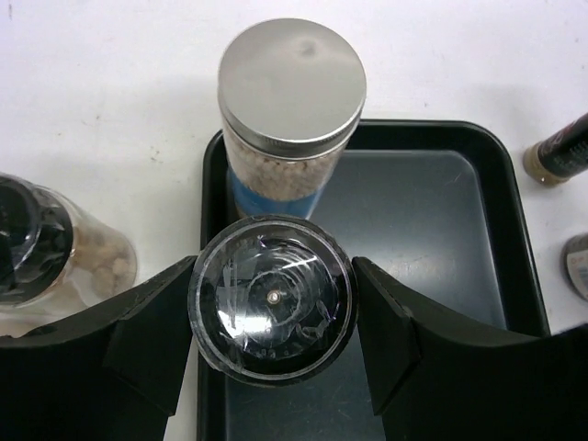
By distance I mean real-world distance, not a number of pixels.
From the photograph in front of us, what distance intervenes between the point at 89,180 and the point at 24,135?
0.07 m

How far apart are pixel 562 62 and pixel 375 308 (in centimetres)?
38.6

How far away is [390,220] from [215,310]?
194 mm

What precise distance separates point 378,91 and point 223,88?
0.730 feet

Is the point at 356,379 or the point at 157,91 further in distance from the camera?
the point at 157,91

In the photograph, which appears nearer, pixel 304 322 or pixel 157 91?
pixel 304 322

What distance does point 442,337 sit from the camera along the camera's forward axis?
64mm

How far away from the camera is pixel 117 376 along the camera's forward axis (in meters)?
0.08

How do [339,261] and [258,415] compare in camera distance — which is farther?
[258,415]

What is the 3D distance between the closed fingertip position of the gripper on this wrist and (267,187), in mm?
42

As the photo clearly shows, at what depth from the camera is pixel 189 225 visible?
0.27 metres

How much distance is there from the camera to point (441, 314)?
3.32 inches

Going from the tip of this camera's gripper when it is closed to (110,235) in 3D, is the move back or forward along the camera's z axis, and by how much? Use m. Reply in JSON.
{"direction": "forward", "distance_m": 0.080}

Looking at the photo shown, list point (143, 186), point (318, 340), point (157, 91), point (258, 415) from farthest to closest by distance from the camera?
point (157, 91) > point (143, 186) > point (258, 415) > point (318, 340)

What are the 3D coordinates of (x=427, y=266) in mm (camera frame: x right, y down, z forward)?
(109, 32, 277)

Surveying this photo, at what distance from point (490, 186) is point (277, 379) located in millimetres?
254

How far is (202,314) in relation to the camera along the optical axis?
0.414 ft

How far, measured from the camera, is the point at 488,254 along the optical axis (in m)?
0.28

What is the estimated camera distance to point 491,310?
0.890 feet

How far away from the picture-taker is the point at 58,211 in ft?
0.55

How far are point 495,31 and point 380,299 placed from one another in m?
0.37

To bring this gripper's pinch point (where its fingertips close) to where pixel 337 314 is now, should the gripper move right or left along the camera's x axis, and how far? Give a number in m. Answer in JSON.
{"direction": "right", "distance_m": 0.023}

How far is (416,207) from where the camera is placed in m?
0.29

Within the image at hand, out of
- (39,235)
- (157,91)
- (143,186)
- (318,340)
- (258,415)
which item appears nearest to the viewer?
(318,340)

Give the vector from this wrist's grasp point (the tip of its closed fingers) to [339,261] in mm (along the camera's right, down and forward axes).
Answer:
(24, -3, -15)

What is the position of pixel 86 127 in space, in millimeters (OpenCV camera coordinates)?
(-160, -79, 284)

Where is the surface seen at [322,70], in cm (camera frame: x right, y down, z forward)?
(1.4, -6.0, 13.9)
